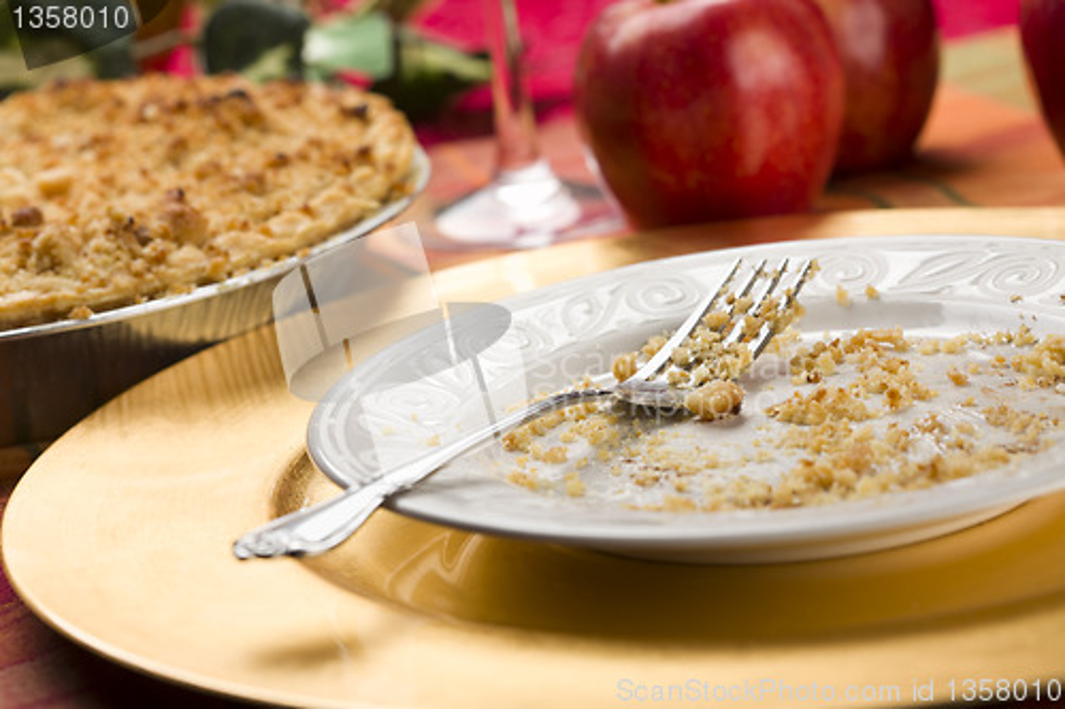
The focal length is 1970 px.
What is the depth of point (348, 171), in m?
0.683
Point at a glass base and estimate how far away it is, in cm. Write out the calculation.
Pixel: (525, 213)
Edges: (435, 224), (610, 203)
Size in the image = √((610 − 435)² + (224 − 203)²) = 176 px
True size ≈ 7.0 cm
Distance = focal length × true size ÷ size in the image = 1970 × 7.0 ÷ 176 = 78.4 cm
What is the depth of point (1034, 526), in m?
0.427
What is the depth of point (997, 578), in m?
0.408
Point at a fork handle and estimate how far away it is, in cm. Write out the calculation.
Pixel: (369, 497)
Edges: (237, 556), (612, 390)
Size in the image = √((612 − 237)² + (556 − 390)²) = 410 px
True size ≈ 8.7 cm
Distance = focal length × true size ÷ size in the image = 1970 × 8.7 ÷ 410 = 41.8 cm
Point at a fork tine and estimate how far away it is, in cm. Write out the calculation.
Pixel: (686, 326)
Edges: (637, 380), (763, 262)
Size in the image = √((763 − 637)² + (380 − 262)²) = 173 px
True size ≈ 4.4 cm
Distance = focal length × true size ÷ size in the image = 1970 × 4.4 ÷ 173 = 50.1 cm
